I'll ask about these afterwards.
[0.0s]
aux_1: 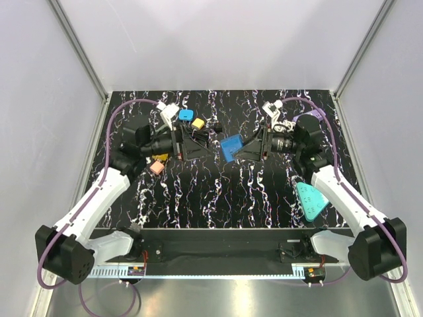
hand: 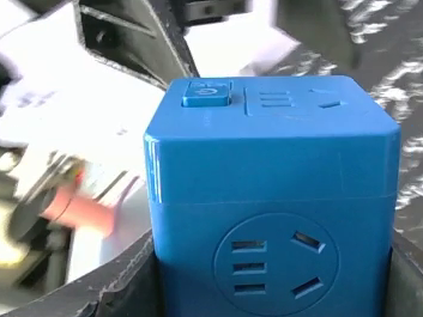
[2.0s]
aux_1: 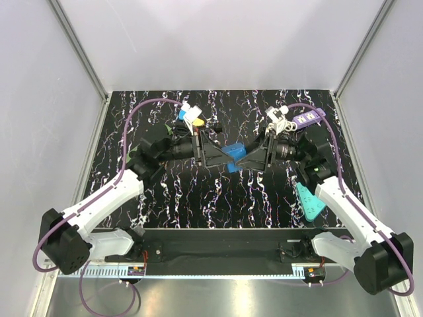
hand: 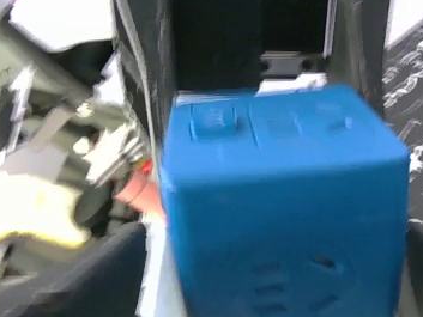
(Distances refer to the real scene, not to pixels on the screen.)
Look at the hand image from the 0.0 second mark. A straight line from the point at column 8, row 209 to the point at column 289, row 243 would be 2500 mm long.
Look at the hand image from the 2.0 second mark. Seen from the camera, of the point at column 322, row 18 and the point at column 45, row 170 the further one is the point at column 45, row 170.
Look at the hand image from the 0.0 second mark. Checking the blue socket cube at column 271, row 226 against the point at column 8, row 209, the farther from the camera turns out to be the point at column 8, row 209.
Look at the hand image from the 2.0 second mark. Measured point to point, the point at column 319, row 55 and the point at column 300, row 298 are 130 mm apart.
